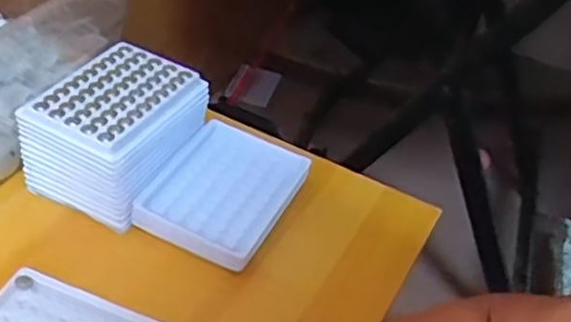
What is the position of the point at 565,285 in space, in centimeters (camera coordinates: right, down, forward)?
(43.2, 19.4, 111.3)

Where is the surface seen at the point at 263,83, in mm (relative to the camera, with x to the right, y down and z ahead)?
(-50, -163, 1483)

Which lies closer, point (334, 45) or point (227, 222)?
point (227, 222)

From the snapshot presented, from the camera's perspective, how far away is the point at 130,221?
1.710ft

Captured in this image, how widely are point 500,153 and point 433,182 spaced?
1.616ft

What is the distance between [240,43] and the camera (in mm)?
1572

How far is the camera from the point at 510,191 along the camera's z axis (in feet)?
4.66

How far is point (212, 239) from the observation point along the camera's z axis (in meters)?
0.50

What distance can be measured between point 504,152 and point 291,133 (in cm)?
43.3

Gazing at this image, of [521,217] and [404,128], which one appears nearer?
[404,128]

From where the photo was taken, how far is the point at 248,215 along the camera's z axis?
53.7 centimetres

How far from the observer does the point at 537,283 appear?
1.24 metres

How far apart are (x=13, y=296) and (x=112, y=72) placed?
194mm

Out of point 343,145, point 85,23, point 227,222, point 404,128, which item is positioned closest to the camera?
point 227,222

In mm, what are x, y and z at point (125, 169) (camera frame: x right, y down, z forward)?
(-118, 6, 503)

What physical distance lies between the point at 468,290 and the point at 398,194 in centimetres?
57.6

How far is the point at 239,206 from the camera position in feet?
1.77

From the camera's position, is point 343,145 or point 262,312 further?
point 343,145

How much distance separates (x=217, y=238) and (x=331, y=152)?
2.719 ft

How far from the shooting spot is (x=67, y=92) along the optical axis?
52.2 cm

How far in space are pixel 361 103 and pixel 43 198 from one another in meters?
1.00

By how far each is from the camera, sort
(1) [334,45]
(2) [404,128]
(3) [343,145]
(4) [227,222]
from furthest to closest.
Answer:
1. (1) [334,45]
2. (3) [343,145]
3. (2) [404,128]
4. (4) [227,222]

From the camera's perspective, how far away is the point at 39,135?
0.51 meters
